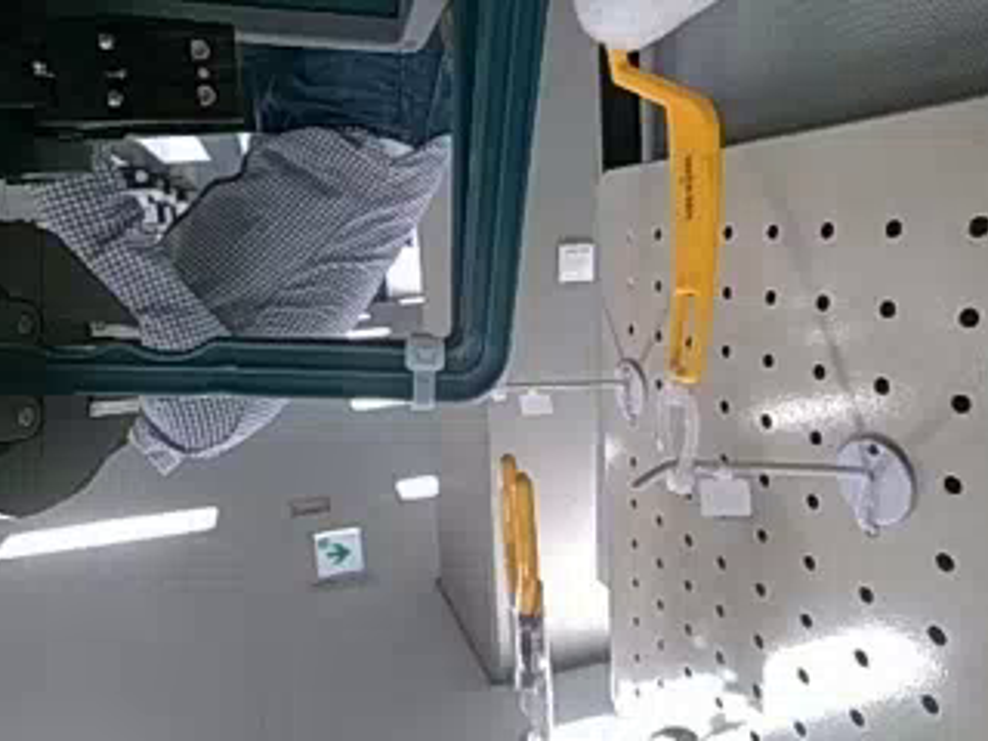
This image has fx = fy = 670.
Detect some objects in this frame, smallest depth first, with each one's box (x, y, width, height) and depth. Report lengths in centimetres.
metal pegboard hook: [633, 435, 284, 99]; 25.4 cm
green exit sign: [312, 528, 52, 52]; 362.5 cm

